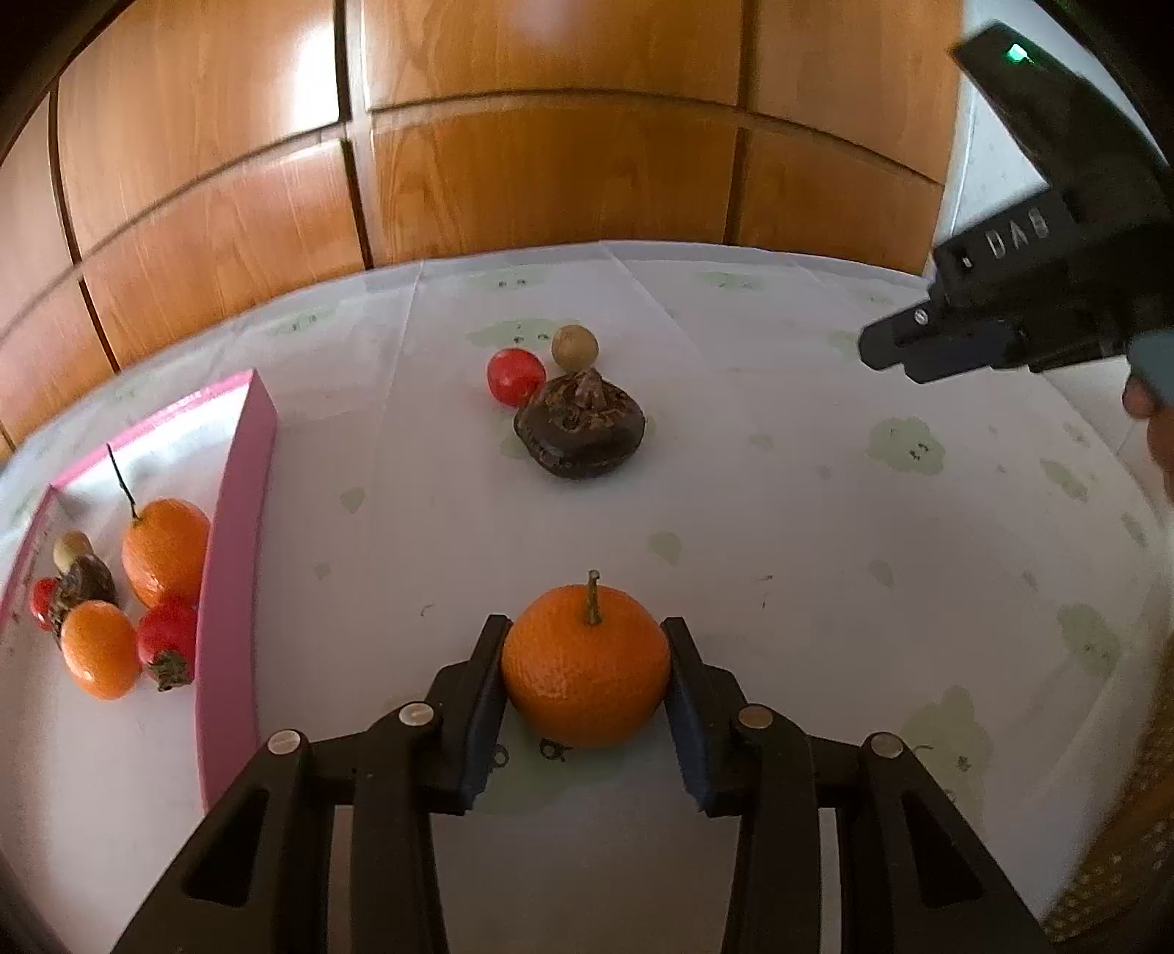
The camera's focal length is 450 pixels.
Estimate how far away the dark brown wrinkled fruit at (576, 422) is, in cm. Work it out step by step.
Physical size ≈ 4.1 cm
Edge pixels: (543, 389), (619, 464)
Size in the image = √((619 − 543)² + (464 − 389)²) = 107 px
Depth = focal length × physical size / size in the image = 450 × 4.1 / 107 = 17.2 cm
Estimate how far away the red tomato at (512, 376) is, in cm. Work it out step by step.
Physical size ≈ 2.6 cm
Edge pixels: (494, 397), (532, 354)
Size in the image = √((532 − 494)² + (397 − 354)²) = 57 px
Depth = focal length × physical size / size in the image = 450 × 2.6 / 57 = 20.5 cm
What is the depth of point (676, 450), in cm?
18.1
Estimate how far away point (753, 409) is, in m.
0.204
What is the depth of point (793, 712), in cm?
10.8
